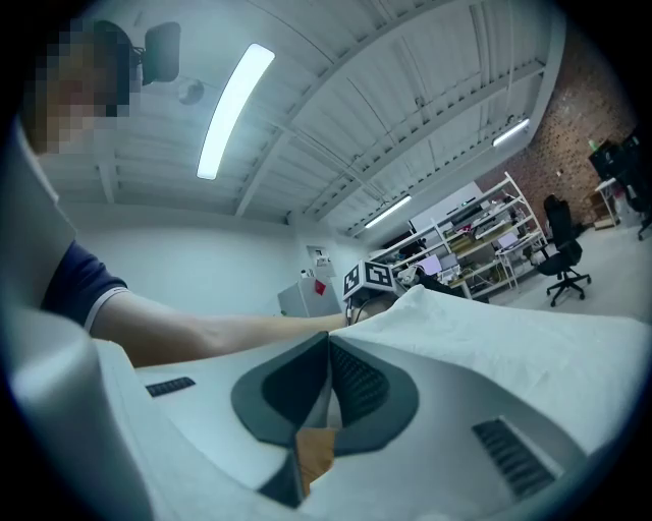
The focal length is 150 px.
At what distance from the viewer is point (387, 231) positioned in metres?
4.082

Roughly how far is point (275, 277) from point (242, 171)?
1437 mm

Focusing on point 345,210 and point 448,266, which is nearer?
point 448,266

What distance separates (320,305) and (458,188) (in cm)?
399.4

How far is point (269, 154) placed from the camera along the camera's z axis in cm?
133.3

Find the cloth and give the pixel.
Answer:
[509,347]

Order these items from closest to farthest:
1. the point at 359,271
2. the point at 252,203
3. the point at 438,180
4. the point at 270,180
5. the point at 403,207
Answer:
the point at 359,271, the point at 270,180, the point at 252,203, the point at 438,180, the point at 403,207

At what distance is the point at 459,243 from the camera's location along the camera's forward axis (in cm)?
246.2

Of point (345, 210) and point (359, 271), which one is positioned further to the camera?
point (345, 210)

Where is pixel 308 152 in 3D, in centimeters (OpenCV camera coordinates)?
(-24.9, -134.3, 167.3)

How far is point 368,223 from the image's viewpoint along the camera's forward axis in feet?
10.726

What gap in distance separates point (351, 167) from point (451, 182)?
268.0 cm

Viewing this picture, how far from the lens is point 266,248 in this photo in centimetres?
214.9

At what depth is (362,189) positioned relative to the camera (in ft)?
9.028

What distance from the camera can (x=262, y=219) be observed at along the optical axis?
2.325 metres

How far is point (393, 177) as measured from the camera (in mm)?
2640

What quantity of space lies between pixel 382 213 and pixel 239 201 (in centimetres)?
261.9

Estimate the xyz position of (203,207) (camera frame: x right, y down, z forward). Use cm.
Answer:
(-168.4, -71.3, 167.5)
